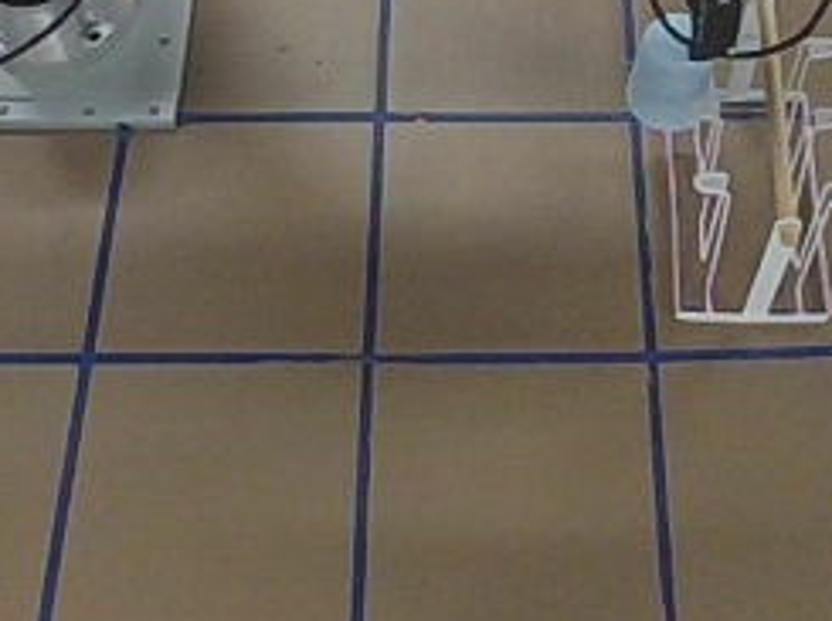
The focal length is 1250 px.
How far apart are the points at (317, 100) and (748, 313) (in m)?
0.447
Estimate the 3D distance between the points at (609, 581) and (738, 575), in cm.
10.0
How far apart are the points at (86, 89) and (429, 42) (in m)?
0.328
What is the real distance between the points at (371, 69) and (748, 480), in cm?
51.7
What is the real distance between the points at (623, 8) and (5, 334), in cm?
64.7
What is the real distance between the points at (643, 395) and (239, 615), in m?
0.365
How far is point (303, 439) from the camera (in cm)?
103.0
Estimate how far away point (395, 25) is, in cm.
123.6
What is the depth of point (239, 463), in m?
1.021
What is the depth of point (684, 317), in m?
1.082
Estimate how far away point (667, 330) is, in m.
1.074
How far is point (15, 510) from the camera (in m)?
1.003
